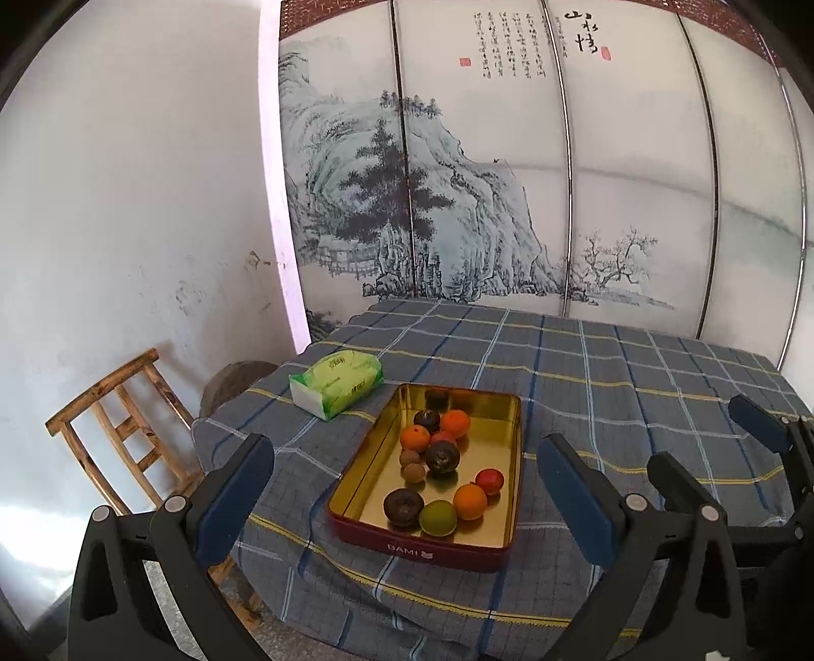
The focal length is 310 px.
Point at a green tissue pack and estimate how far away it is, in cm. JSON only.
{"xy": [337, 384], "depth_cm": 46.1}
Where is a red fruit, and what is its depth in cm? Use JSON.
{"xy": [489, 481], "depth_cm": 30.6}
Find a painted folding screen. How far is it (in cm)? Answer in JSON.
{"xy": [509, 178], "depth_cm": 78.3}
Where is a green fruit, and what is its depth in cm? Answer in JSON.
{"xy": [438, 518], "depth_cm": 26.2}
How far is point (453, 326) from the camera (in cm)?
76.3
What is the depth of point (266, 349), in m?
1.195
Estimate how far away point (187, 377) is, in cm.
86.2
